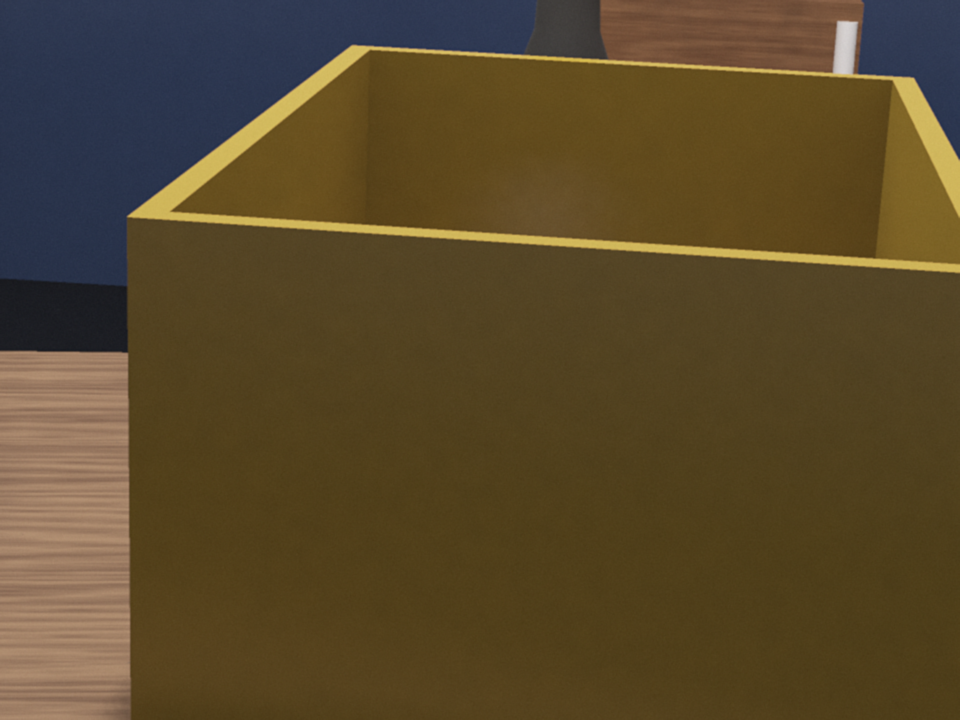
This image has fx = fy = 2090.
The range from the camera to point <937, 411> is 60.4 centimeters.
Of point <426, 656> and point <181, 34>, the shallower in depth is point <426, 656>.
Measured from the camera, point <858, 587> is 62.2 centimeters away.
